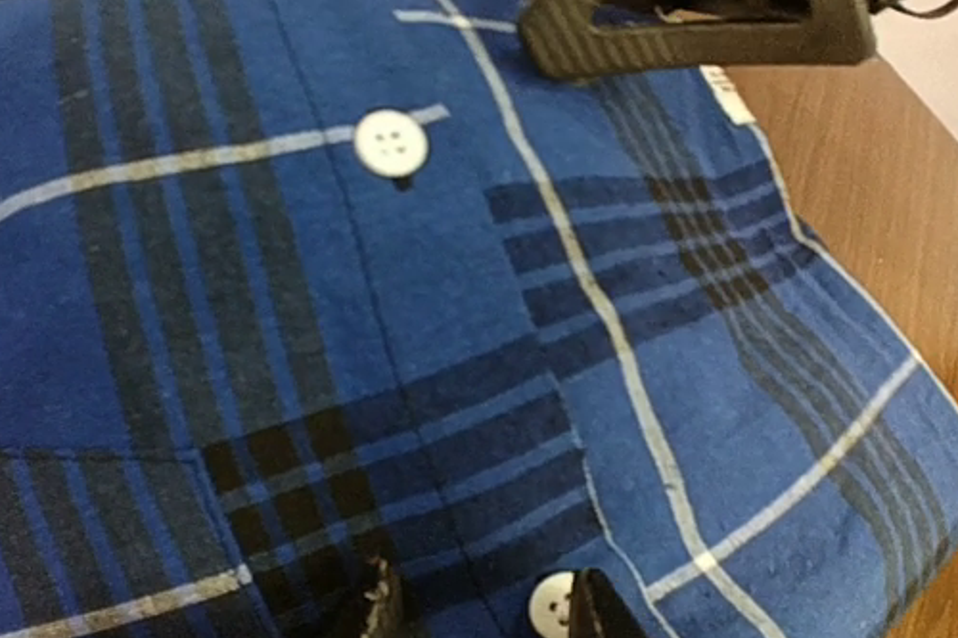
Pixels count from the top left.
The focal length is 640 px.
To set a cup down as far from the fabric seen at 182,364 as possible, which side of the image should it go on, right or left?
Right
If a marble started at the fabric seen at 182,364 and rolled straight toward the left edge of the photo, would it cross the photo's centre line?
No
